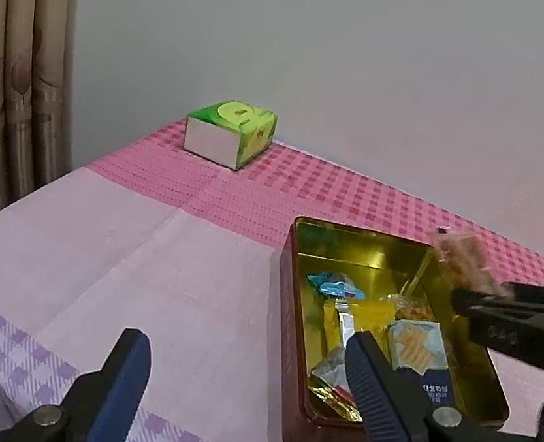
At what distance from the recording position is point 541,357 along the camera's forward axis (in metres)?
0.147

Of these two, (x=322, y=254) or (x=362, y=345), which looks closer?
(x=362, y=345)

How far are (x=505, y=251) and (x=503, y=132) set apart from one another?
200 mm

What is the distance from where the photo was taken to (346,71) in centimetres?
63.1

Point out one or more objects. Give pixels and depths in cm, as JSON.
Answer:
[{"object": "green tissue box", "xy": [230, 132], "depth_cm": 56.3}, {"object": "packet", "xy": [460, 257], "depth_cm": 27.9}, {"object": "tin", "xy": [475, 359], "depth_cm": 31.9}]

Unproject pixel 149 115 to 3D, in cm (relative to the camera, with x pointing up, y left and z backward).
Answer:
(22.4, 25.8, -80.2)

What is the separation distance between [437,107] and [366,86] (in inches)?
4.90

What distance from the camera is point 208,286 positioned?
37.6 centimetres

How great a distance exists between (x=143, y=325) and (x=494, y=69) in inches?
24.18

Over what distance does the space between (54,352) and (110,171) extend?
295 millimetres

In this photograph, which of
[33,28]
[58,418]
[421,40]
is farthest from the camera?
[33,28]

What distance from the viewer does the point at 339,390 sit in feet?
0.899

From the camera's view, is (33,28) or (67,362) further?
(33,28)

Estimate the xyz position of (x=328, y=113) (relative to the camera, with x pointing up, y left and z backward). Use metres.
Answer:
(0.186, -0.099, -0.675)

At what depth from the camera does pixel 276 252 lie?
17.51 inches

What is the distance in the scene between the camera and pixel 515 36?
1.647ft

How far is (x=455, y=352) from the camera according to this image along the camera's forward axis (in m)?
0.352

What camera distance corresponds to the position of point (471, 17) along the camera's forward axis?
20.38 inches
